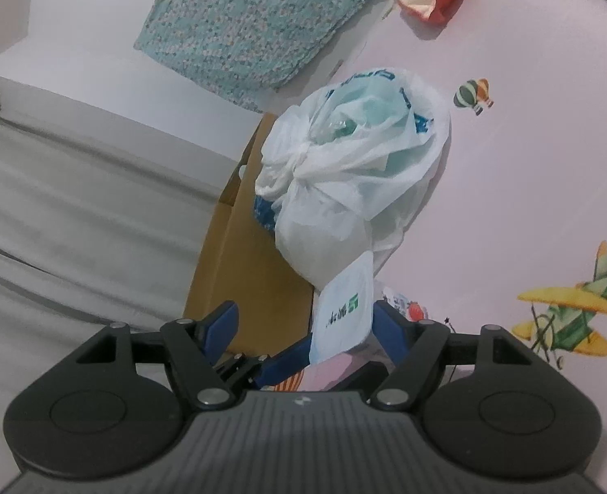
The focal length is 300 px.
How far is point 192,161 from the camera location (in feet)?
6.196

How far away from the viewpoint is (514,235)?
5.88 inches

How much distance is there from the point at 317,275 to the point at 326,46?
1784 millimetres

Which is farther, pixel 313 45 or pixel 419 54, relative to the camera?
pixel 313 45

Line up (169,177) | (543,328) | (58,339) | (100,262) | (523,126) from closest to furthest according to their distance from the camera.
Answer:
(543,328) → (523,126) → (58,339) → (100,262) → (169,177)

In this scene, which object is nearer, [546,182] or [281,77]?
[546,182]

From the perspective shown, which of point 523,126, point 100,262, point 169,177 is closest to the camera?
point 523,126

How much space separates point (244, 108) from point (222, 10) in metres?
0.730

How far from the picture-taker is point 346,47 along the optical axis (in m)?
1.558

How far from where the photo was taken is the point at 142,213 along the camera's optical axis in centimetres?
178.4

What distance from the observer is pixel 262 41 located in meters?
1.576

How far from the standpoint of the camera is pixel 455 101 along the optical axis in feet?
0.783

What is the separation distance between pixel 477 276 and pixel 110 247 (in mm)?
1899

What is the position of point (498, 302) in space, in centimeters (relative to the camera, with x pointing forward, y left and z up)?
(14.7, -11.0, -3.1)

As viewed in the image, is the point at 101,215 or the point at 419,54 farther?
the point at 101,215

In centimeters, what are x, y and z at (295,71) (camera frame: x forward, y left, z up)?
(172.1, 5.2, 111.0)

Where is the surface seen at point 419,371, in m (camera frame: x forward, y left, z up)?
(0.068, -0.029, -0.031)

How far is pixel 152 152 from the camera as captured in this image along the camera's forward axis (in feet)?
6.081

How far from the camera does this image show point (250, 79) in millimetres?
1788

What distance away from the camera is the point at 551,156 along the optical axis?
0.130m

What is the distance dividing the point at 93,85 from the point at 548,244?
245.8 centimetres

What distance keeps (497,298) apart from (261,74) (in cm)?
201.1

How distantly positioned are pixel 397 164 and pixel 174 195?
77.72 inches
